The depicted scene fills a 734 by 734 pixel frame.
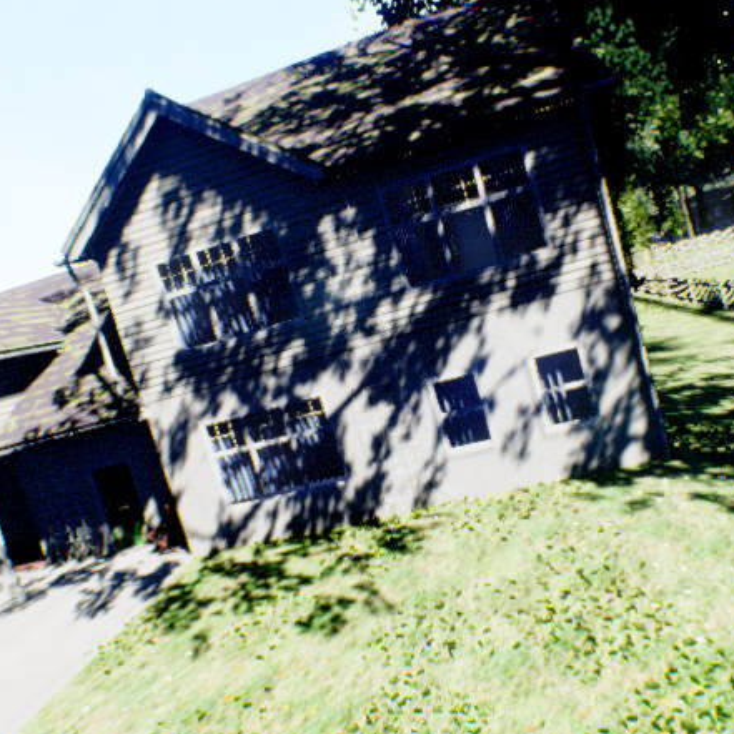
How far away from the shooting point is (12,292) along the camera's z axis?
1817 centimetres

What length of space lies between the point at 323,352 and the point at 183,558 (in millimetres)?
5708

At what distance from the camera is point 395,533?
1031 cm

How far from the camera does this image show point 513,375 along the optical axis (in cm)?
1009

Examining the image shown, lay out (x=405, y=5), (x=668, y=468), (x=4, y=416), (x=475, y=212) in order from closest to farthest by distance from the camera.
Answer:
1. (x=668, y=468)
2. (x=4, y=416)
3. (x=475, y=212)
4. (x=405, y=5)

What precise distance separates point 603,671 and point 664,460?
17.5 feet

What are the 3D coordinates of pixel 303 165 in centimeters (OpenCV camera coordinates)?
(-114, -375, 973)

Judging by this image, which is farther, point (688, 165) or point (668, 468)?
point (688, 165)

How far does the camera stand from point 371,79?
477 inches

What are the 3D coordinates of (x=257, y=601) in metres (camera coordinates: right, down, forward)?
(-1.81, 3.92, 9.47)

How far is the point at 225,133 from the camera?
9957mm

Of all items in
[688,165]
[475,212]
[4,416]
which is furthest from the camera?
[688,165]

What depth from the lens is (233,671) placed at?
306 inches

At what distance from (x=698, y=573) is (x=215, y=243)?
9.87 metres

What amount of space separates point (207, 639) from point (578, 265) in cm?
881

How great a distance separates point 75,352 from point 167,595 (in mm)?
6845

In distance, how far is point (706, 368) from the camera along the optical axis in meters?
14.1

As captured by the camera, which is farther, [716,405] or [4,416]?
[4,416]

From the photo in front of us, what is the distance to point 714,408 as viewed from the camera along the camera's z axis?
1123cm

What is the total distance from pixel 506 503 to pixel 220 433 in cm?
627

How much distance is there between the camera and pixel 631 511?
328 inches

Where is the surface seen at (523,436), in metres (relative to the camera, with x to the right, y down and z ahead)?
(3.08, 1.33, 10.27)
